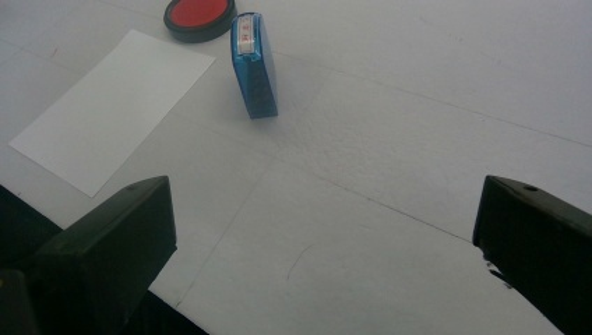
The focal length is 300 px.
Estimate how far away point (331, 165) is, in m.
0.203
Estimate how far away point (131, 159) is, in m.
0.224
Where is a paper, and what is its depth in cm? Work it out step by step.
Location: (83, 137)
Endpoints: (50, 171), (165, 42)
Size in pixels = √((165 − 50)² + (171 − 42)²) = 173 px
Physical size ≈ 14.8 cm
Distance from the camera = focal length × physical size ÷ size in pixels = 300 × 14.8 ÷ 173 = 25.7 cm
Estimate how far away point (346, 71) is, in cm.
24.2
